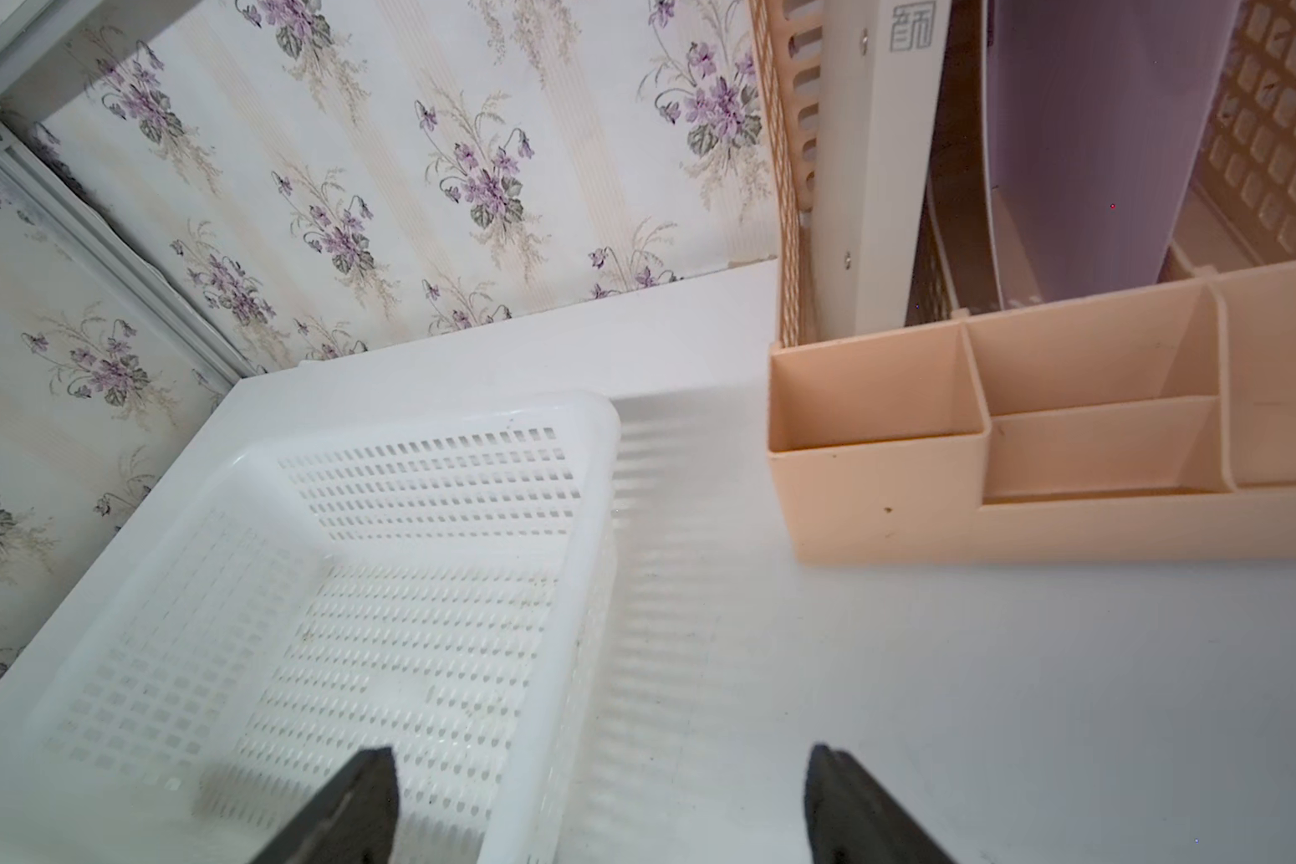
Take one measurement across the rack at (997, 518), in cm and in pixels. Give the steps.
True size ≈ 10.8 cm
Edge pixels: (1077, 300), (1080, 560)
Size in the image = √((1080 - 1077)² + (560 - 300)²) = 260 px
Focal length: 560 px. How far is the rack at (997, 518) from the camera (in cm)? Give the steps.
Distance = focal length × true size / size in the image = 560 × 10.8 / 260 = 23.3 cm
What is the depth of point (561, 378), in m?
0.522
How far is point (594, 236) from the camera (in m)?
0.572
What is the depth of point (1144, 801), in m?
0.206
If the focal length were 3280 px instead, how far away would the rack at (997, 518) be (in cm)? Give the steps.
Distance = focal length × true size / size in the image = 3280 × 10.8 / 260 = 136.2 cm
